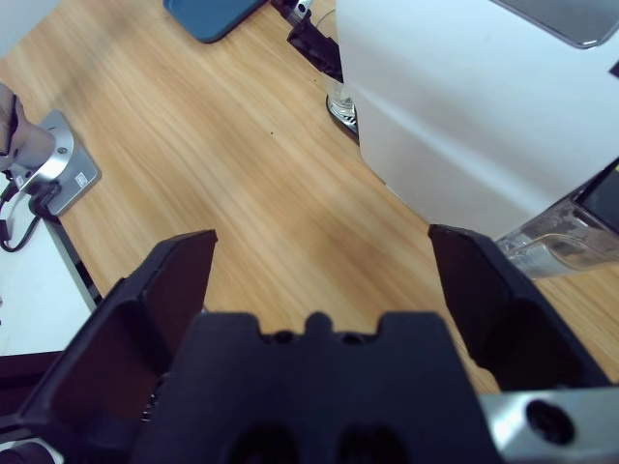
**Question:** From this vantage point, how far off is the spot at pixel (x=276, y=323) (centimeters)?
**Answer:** I'd say 34.4 cm.

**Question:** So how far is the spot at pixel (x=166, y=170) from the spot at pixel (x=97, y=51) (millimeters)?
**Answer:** About 318 mm apart.

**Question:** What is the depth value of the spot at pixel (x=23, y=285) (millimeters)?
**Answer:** The spot at pixel (x=23, y=285) sits about 433 mm away.

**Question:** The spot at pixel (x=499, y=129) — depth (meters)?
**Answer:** The camera is 0.164 m from the spot at pixel (x=499, y=129).

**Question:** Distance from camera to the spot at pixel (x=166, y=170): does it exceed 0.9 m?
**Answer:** no

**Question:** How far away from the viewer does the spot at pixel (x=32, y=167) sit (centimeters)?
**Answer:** It's roughly 42.3 cm from the lens.

